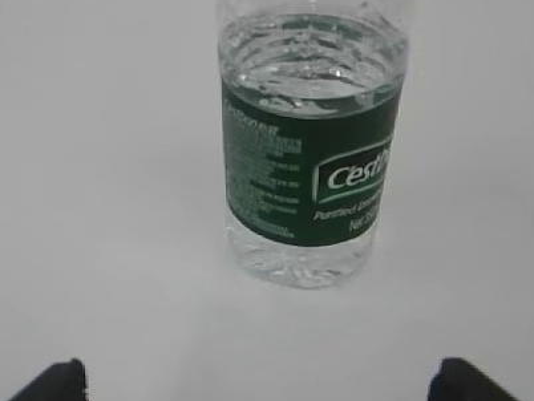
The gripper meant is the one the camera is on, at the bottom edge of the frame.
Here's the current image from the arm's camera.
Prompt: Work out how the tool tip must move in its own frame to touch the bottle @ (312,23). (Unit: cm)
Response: Right 1.8 cm / up 5.5 cm / forward 8.5 cm.

